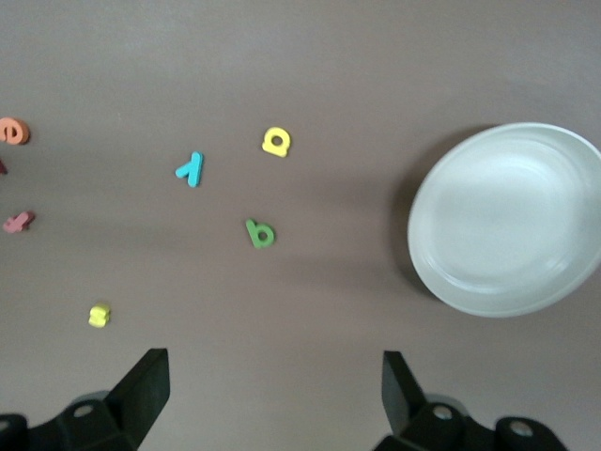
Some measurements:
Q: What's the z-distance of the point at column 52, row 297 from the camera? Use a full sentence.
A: The estimated depth of the point at column 52, row 297 from the camera is 42.7 centimetres.
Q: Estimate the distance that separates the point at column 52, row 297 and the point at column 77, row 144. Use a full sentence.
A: Taking depth into account, the point at column 52, row 297 and the point at column 77, row 144 are 19.1 centimetres apart.
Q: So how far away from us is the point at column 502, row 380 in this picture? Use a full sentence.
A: Relative to the camera, the point at column 502, row 380 sits at a depth of 44.0 centimetres.
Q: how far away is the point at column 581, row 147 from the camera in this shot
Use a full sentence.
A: From where the picture was taken, the point at column 581, row 147 is about 32.8 centimetres away.
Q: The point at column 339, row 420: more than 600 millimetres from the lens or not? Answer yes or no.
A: No
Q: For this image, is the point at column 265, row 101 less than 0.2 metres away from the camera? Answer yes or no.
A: No
